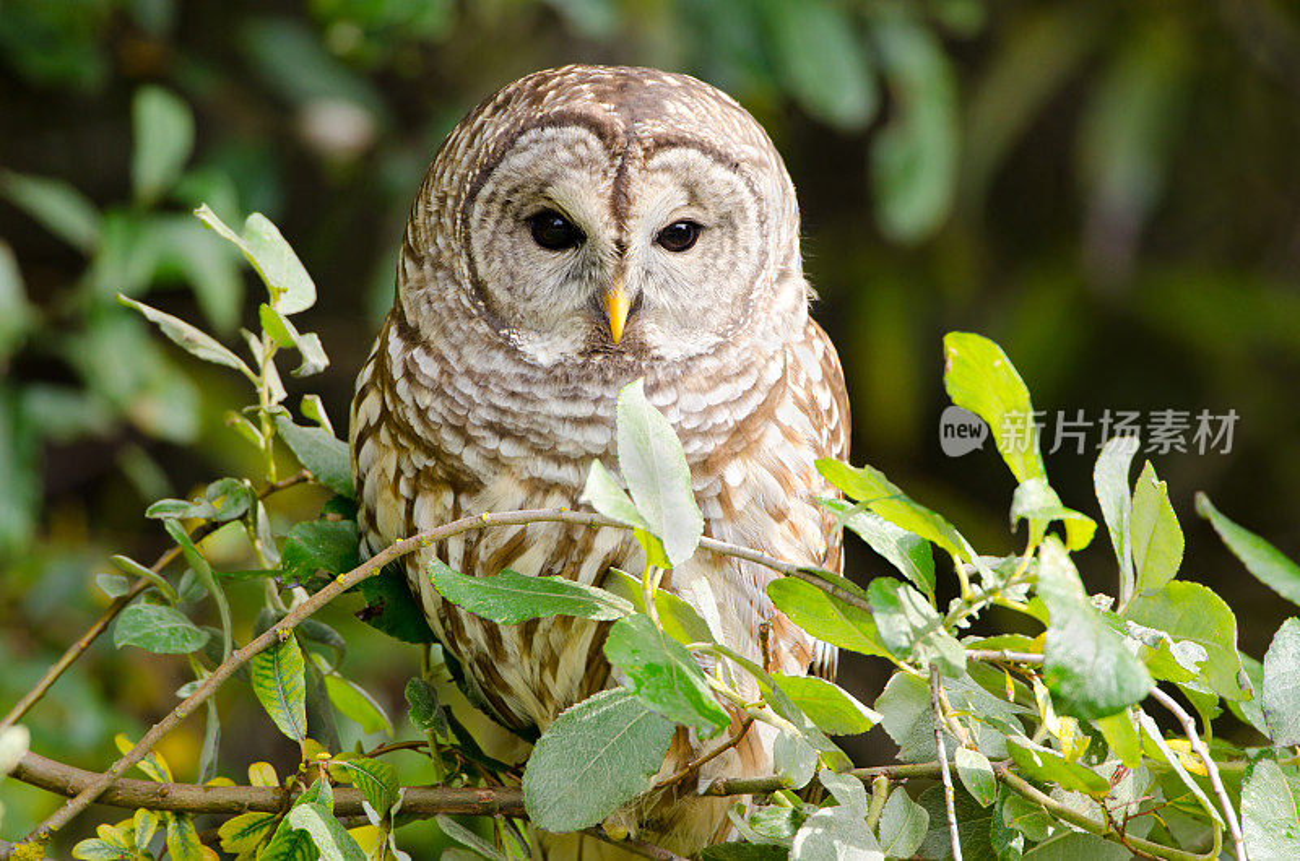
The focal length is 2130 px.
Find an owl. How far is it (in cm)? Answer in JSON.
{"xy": [546, 364], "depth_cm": 91.5}
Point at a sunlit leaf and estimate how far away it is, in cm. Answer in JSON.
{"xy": [525, 597], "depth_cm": 68.3}
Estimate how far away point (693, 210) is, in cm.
92.1
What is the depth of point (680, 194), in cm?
90.9
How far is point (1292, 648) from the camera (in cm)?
71.4
